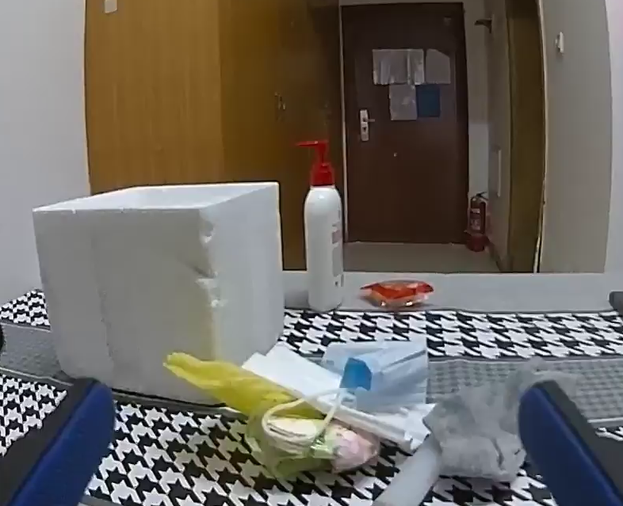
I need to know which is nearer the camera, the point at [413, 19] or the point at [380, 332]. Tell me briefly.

Looks like the point at [380, 332].

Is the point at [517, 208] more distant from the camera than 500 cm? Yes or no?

No.

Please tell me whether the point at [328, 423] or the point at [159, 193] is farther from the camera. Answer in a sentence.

The point at [159, 193] sits farther back.

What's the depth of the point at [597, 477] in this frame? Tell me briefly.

About 6.9 cm from the camera.

